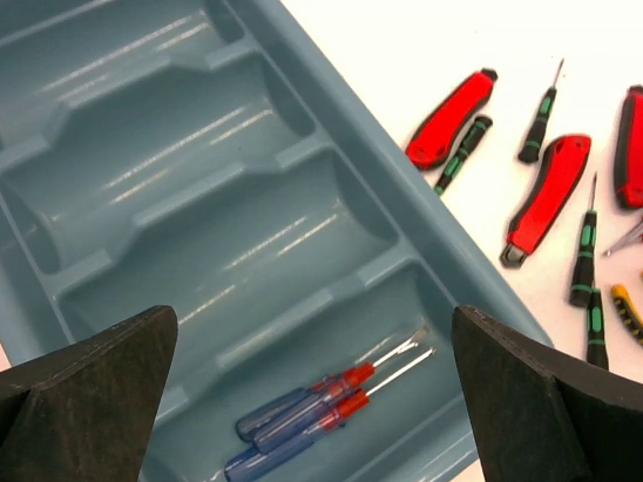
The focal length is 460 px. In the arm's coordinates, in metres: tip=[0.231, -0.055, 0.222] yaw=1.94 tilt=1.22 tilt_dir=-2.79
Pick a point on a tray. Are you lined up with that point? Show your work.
Tray: pixel (188, 188)
Where the gripper would land, going straight down: (313, 379)
Error right in the picture ≈ -0.092 m
Error up in the picture ≈ 0.130 m
Picture right, in the arm's axes = (cos(yaw), sin(yaw)) = (cos(1.94), sin(1.94)) = (-0.361, 0.933)
Picture up, in the arm's axes = (-sin(yaw), cos(yaw)) = (-0.933, -0.361)
Move = error right × picture right + error up × picture up = -0.092 × (-0.361, 0.933) + 0.130 × (-0.933, -0.361) = (-0.088, -0.133) m
Goal = tip + move = (0.231, -0.055) + (-0.088, -0.133) = (0.143, -0.188) m
Distance to move = √((-0.088)² + (-0.133)²) = 0.159 m
Lined up (within 0.02 m)? 0.159 ≥ 0.02, so no
